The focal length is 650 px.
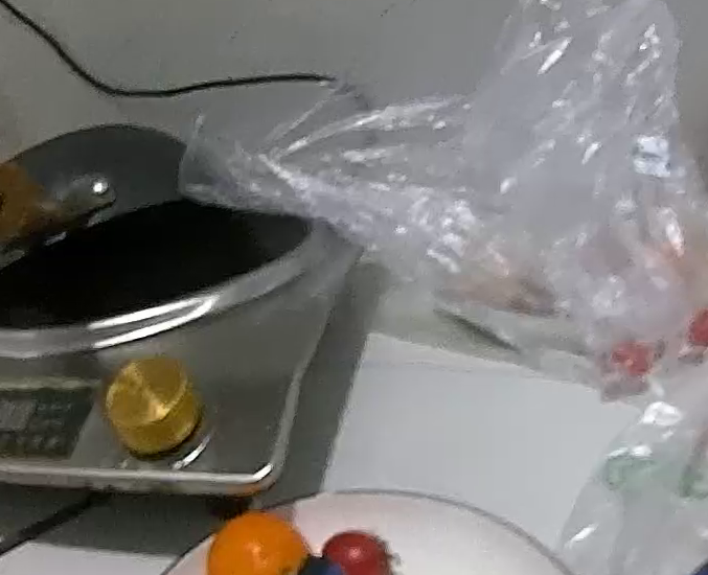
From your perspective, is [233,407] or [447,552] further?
[233,407]

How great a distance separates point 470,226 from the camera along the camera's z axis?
1.478 ft

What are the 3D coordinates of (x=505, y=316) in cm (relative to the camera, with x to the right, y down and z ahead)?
(10.3, 1.9, 43.0)

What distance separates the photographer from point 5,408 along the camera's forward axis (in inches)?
11.71

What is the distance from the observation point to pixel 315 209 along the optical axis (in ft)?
1.47

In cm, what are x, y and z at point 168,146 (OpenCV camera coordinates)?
(-15.6, -11.9, 51.1)

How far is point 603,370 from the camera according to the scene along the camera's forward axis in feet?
1.29

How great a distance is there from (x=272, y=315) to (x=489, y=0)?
17.78 inches

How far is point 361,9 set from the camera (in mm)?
632

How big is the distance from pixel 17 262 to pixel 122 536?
0.21m

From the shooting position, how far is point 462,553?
24.4 cm

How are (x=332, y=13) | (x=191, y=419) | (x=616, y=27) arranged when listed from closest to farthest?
(x=191, y=419)
(x=616, y=27)
(x=332, y=13)

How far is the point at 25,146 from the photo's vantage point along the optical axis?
693mm

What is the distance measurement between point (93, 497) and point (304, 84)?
1.534ft

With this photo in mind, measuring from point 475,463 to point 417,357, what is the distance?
0.14 meters

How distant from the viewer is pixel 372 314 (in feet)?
1.76

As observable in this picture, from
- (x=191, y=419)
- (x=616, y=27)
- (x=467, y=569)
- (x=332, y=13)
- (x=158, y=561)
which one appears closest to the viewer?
(x=467, y=569)

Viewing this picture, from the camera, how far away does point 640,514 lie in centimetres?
25.1

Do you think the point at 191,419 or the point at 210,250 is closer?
the point at 191,419

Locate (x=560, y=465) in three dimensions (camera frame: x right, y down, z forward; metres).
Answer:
(0.110, 0.096, 0.323)

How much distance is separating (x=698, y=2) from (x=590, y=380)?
47.7 centimetres

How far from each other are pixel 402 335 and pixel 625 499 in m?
0.25

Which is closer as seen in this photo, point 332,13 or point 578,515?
point 578,515
